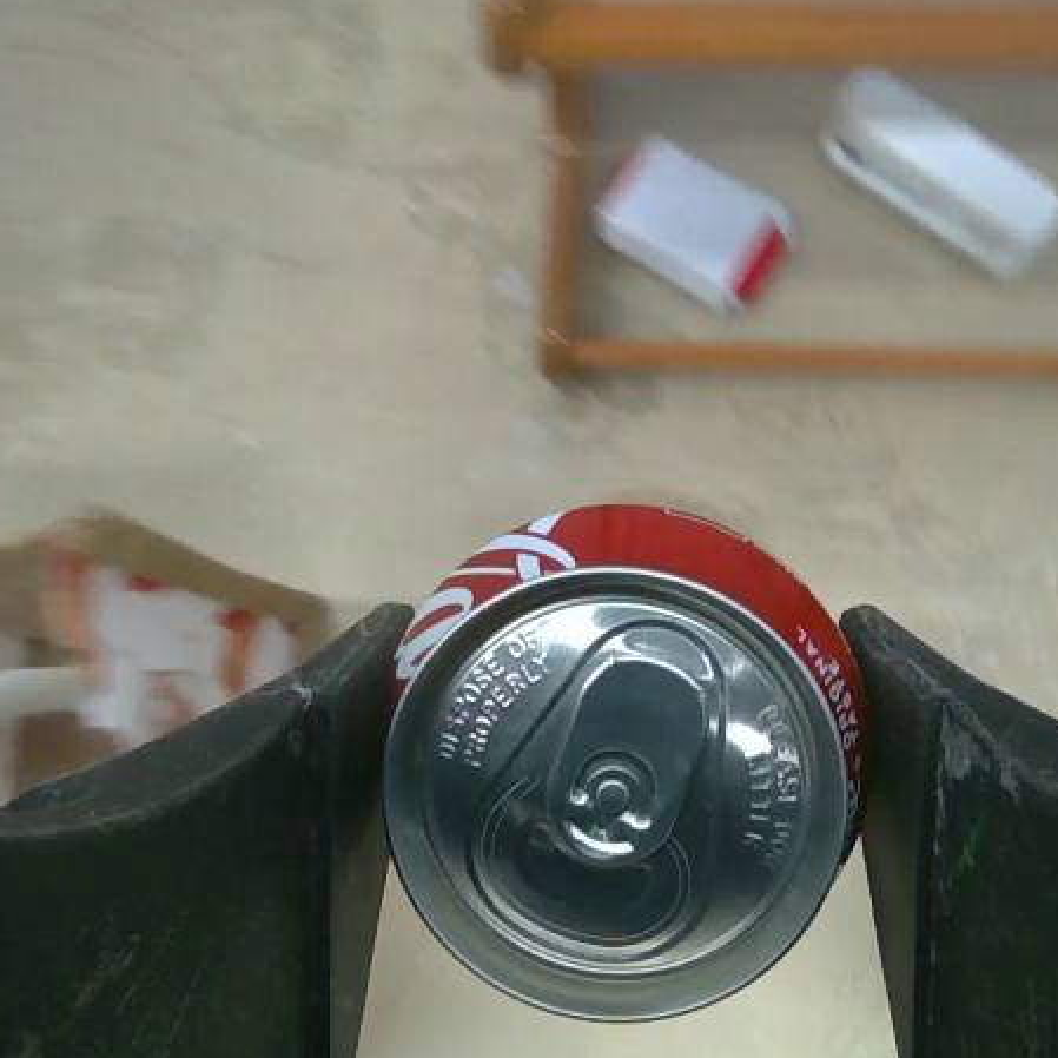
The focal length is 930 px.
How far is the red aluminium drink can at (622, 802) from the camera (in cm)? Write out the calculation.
Physical size ≈ 6.3 cm
Opposite edges: (609, 1019), (641, 504)
Size in the image = √((641 − 609)² + (1019 − 504)²) = 516 px
Distance = focal length × physical size / size in the image = 930 × 6.3 / 516 = 11.4 cm
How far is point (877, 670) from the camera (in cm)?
12.6
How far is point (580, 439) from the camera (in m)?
0.408
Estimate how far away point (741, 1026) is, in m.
0.343
